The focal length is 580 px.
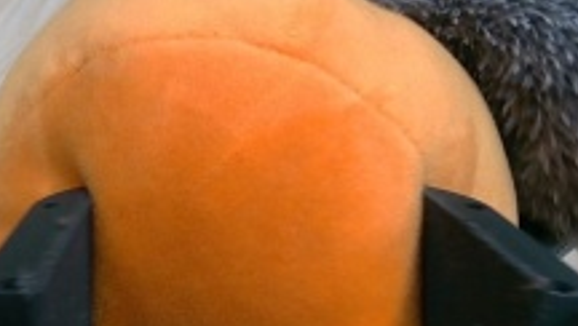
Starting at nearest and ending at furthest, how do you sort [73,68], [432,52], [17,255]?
[17,255]
[73,68]
[432,52]

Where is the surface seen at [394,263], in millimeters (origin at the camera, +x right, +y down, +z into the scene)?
(15, 15, 89)

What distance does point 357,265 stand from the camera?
0.086 meters

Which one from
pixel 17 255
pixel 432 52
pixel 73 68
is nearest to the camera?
pixel 17 255

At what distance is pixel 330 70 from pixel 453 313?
0.129ft

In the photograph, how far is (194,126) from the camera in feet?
0.279

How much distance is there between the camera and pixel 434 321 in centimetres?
9.0

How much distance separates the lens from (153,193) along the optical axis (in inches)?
3.37

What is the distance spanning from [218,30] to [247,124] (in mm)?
16

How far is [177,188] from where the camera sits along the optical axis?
85 mm

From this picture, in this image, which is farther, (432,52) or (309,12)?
(432,52)

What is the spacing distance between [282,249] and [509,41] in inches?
3.16

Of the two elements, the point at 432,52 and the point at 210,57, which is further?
the point at 432,52

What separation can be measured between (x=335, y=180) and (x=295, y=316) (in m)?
0.021

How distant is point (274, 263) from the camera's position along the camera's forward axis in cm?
8.5

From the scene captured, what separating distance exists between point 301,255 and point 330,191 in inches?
0.40

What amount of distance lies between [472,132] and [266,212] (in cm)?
3.9

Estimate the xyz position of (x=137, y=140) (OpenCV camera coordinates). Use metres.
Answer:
(-0.023, -0.003, 0.086)

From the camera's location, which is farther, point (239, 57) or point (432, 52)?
point (432, 52)

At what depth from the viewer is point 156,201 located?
3.37 inches

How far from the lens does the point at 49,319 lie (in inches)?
2.58

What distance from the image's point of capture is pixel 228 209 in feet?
0.279

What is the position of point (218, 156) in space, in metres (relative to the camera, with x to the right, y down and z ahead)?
(-0.011, -0.001, 0.085)
